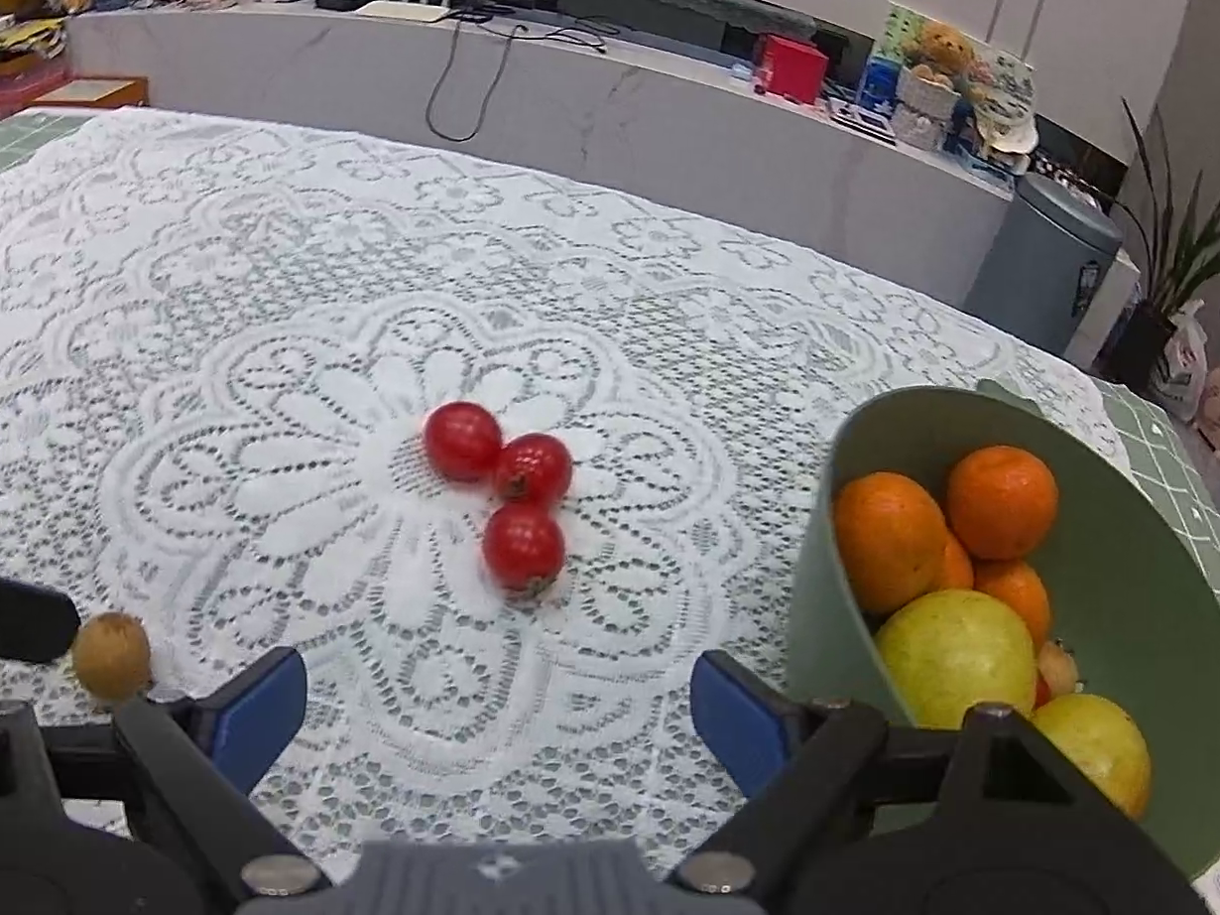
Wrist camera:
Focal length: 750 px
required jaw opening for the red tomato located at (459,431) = 3.0cm
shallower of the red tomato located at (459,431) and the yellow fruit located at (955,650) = the yellow fruit
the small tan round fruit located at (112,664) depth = 19.5cm
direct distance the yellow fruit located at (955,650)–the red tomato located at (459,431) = 19.1cm
